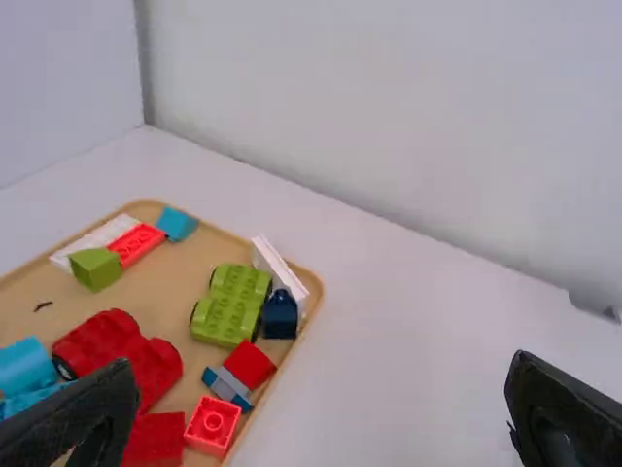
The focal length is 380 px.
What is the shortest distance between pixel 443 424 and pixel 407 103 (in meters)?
0.383

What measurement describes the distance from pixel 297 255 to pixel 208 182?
0.187 m

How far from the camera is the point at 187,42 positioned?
56.5 cm

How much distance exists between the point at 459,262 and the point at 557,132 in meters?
0.202

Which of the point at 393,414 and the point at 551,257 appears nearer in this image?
the point at 393,414

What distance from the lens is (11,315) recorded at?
0.330 m

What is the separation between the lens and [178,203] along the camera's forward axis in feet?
1.648

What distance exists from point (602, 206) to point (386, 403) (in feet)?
1.257

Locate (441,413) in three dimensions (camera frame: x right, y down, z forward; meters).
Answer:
(0.113, 0.164, 0.349)

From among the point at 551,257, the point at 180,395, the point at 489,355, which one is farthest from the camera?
the point at 551,257

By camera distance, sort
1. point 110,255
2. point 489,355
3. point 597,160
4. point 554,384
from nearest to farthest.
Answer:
point 554,384 → point 110,255 → point 489,355 → point 597,160

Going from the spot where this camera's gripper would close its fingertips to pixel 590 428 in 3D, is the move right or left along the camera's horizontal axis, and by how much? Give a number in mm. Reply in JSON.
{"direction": "right", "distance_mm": 47}

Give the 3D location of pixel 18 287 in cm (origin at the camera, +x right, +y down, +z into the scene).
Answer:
(-28.2, 4.7, 35.2)

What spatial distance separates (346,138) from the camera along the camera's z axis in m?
0.560

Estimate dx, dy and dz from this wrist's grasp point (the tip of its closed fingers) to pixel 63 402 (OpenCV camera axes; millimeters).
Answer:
(-48, -4, -25)

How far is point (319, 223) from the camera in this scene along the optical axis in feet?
1.756

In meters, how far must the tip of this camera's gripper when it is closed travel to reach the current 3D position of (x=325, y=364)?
0.283

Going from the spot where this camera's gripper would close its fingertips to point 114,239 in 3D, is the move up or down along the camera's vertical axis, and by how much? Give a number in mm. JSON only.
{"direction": "up", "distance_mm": 32}

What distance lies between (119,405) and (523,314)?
50.0cm

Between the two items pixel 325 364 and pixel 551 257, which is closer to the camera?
pixel 325 364

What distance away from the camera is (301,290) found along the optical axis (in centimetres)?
37.3

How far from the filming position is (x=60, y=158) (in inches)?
20.28

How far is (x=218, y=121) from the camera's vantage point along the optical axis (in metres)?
0.622

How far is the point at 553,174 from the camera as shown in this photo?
0.484 meters

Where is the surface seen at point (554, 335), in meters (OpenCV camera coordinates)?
(0.289, 0.120, 0.462)

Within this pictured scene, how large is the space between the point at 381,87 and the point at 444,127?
0.100 metres

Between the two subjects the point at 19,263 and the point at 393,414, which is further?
the point at 19,263
